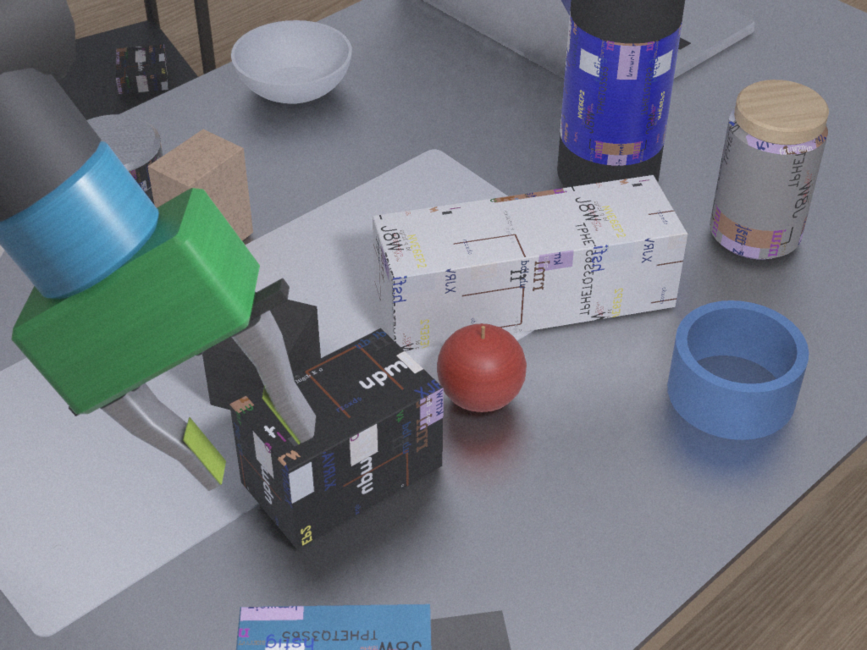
The spot at (260, 94) is farther from the camera than the jar seen at (769, 168) by 20.2 cm.
Looking through the camera, the box seen at (350, 442) is about 83.9 cm away.
Relative to the camera, the spot at (151, 353) sits at a depth of 56.3 cm.
With the spot at (8, 4) set to zero depth, the spot at (668, 166) sits at 66.7 cm.
In camera coordinates, the spot at (577, 173) has a depth of 112.9 cm.
From the viewpoint of this photo, the spot at (18, 305) is 104.2 cm away.
The spot at (377, 268) lies at roughly 102.2 cm from the camera.
The jar seen at (769, 168) and the box seen at (350, 442) sit about 40.1 cm from each other.
